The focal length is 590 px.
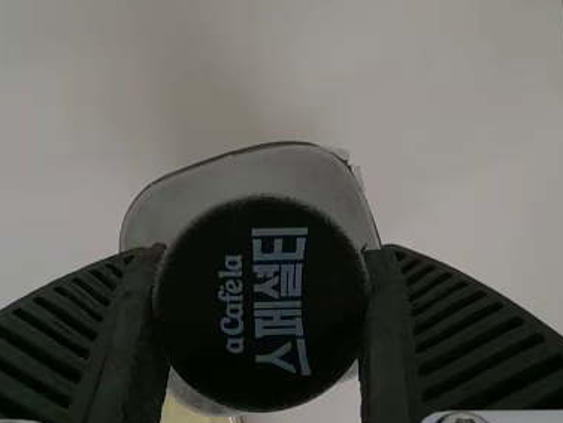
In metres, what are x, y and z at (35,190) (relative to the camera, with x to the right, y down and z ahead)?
(-0.109, -0.009, 0.266)

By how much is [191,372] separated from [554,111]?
239mm

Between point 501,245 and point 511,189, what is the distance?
27 millimetres

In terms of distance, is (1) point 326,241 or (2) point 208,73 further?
(2) point 208,73

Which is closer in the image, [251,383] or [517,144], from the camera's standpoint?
[251,383]

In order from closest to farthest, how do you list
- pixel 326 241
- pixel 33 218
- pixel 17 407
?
pixel 17 407
pixel 326 241
pixel 33 218

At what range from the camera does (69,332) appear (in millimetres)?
92

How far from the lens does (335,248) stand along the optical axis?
9.6 centimetres

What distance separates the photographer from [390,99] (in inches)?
10.67

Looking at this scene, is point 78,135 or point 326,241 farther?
point 78,135

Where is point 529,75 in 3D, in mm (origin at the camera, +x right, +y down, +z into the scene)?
(118, -64, 274)

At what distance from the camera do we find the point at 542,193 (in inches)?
10.73

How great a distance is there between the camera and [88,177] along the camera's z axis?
0.266 metres

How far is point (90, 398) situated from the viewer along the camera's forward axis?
79 millimetres

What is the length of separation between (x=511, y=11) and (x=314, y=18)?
94 mm

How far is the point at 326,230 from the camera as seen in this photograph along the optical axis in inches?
3.80

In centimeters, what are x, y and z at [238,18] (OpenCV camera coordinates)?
(-1.9, -8.8, 27.0)

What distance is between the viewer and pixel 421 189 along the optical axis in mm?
271

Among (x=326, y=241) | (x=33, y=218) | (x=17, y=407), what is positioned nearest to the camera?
(x=17, y=407)

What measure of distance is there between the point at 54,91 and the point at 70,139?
0.023m

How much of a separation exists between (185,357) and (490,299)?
0.169 feet

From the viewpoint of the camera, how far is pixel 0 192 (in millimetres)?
265
